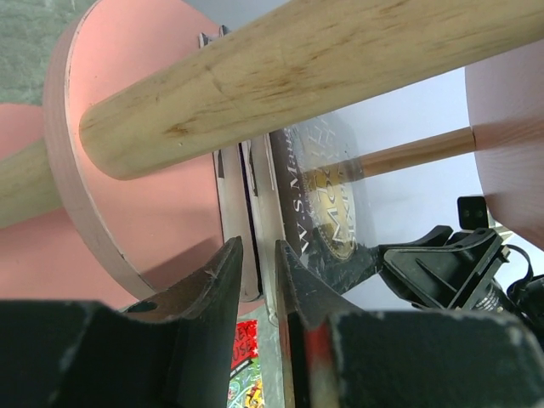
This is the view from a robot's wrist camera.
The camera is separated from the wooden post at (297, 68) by 0.079 metres.
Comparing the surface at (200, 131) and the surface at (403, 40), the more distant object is the surface at (200, 131).
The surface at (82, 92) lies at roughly 0.117 metres from the camera.
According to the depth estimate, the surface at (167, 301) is 0.079 metres from the camera.
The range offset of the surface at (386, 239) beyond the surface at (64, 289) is 0.475 metres.
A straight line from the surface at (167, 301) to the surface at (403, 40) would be 0.078 metres long.
